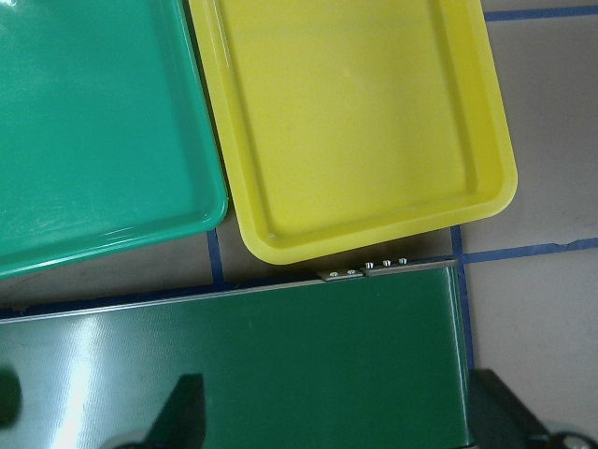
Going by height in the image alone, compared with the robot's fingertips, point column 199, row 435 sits lower.
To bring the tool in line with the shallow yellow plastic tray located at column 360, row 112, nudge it right.
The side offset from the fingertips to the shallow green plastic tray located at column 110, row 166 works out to 7.4 inches left.
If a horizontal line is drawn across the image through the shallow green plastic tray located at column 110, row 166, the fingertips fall below it.
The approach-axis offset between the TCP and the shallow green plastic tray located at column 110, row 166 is 10.0 inches.
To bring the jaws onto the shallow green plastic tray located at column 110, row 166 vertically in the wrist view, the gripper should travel 3.3 inches up.
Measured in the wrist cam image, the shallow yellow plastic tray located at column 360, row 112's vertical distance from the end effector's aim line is 5.4 inches up.
